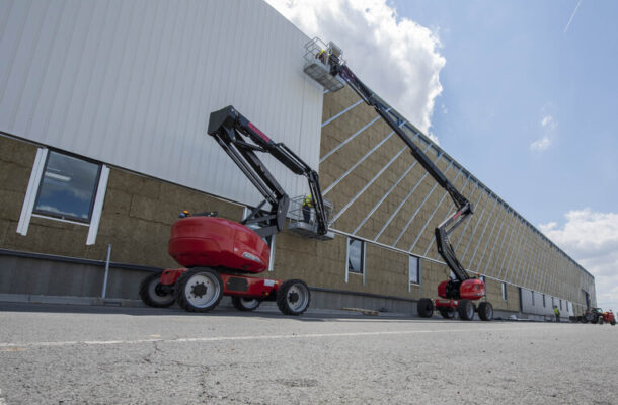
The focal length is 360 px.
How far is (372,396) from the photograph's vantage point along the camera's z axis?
191 centimetres

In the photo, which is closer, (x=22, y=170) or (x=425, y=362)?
(x=425, y=362)

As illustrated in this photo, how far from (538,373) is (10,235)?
36.3 ft

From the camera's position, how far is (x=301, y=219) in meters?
15.9

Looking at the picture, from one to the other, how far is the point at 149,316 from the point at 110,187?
6.51 m

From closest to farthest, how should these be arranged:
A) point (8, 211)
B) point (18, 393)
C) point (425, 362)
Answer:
point (18, 393) < point (425, 362) < point (8, 211)

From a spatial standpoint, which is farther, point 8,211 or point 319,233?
point 319,233

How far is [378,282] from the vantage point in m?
20.0

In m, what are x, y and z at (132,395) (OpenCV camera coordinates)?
(-0.81, 0.88, 1.64)

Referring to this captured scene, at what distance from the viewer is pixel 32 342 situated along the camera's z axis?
106 inches

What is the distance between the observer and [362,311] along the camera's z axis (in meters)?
16.5

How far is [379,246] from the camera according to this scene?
20500 millimetres

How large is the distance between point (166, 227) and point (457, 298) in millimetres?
13618

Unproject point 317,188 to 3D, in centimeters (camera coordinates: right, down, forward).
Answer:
(34, -55, 1434)

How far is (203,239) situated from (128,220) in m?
4.28

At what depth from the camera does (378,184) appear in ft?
70.3

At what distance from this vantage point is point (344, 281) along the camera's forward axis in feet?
58.4

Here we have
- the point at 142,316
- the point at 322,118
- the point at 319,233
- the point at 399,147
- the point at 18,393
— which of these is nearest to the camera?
the point at 18,393

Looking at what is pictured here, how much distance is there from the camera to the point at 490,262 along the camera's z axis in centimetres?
3506

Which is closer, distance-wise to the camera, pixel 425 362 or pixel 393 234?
pixel 425 362

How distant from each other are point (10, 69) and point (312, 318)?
10.0 metres

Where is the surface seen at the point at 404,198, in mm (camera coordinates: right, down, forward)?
(6331, -234, 23734)

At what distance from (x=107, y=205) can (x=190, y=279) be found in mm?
4913
